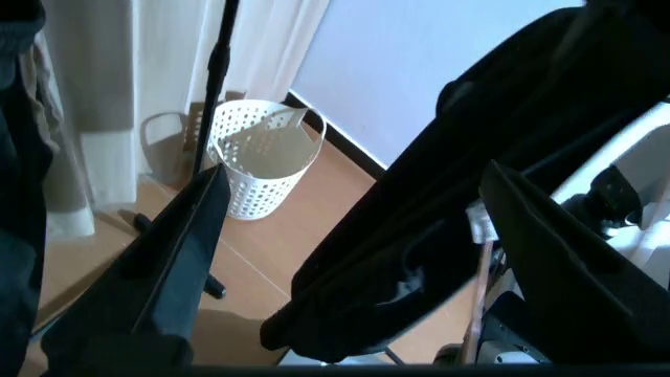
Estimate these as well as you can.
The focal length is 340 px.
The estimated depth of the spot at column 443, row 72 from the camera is 137.2 centimetres.
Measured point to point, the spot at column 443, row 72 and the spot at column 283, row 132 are 69.3 centimetres apart.
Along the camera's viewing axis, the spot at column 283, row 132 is 141.2 centimetres out.
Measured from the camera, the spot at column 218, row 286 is 113.1 centimetres away.
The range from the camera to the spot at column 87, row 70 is 75.2 centimetres.
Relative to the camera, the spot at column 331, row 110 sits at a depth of 172.2 centimetres.
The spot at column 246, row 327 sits 111.6 centimetres from the camera.
